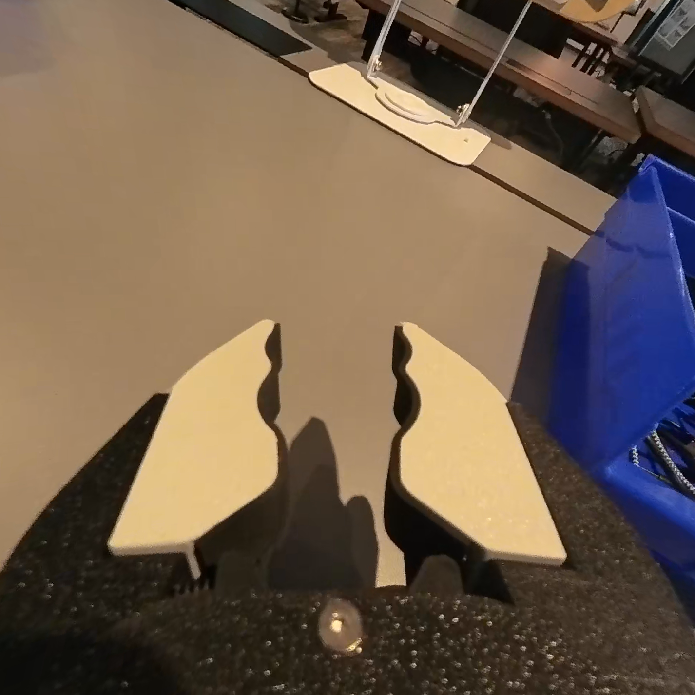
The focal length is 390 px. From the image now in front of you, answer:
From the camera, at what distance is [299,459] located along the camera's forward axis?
0.587 ft

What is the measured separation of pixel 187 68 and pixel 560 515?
19.19 inches

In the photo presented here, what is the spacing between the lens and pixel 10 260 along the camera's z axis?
194mm

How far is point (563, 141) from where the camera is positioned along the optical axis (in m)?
1.484

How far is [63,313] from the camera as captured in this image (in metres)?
0.185

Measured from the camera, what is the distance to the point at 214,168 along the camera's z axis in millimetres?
299

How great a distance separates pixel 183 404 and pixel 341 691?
0.203 feet

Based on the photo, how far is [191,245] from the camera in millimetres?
241

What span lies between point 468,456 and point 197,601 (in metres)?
0.052

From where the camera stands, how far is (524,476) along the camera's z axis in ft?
0.239

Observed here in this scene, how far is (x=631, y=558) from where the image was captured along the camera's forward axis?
61 millimetres

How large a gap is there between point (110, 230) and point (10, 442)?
0.133 m

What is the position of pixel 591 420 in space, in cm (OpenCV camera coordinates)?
(11.7, 3.5, 19.2)

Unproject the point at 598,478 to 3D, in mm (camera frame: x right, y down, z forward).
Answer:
(106, 55, 168)

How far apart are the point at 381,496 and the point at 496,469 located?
0.117m

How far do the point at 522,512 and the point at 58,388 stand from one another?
18.1 centimetres

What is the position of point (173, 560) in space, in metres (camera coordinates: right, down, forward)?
(-0.027, 0.033, 0.059)

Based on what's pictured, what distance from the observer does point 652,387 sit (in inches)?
6.24
